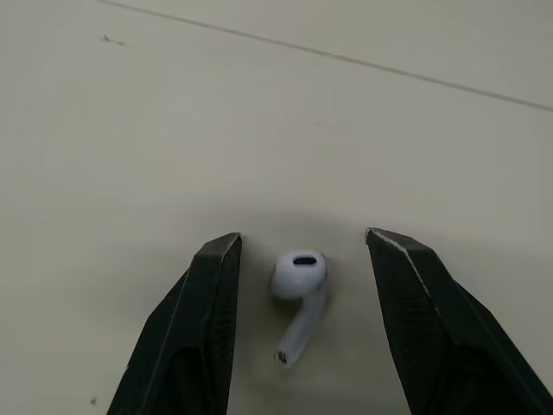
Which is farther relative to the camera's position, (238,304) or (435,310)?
(238,304)

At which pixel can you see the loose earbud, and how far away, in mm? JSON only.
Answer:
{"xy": [297, 284], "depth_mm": 90}

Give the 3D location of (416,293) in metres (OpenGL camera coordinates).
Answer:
(0.028, -0.017, -0.069)

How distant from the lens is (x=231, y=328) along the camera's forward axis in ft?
0.274

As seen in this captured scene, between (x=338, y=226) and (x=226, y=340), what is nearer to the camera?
(x=226, y=340)

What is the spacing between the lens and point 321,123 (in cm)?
12.6

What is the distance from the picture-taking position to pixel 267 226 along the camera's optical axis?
3.98 inches

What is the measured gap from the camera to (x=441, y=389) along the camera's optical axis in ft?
0.210

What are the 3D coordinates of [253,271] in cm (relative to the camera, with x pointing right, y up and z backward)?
(-0.7, -1.7, -9.4)

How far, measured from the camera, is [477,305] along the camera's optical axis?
66 mm

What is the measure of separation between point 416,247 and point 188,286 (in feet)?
0.170

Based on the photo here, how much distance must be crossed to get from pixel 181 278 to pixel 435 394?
5.6 centimetres

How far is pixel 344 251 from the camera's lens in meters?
0.100

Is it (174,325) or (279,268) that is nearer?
(174,325)

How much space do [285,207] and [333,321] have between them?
0.036 meters

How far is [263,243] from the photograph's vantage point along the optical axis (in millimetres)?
98

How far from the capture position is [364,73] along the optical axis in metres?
0.144
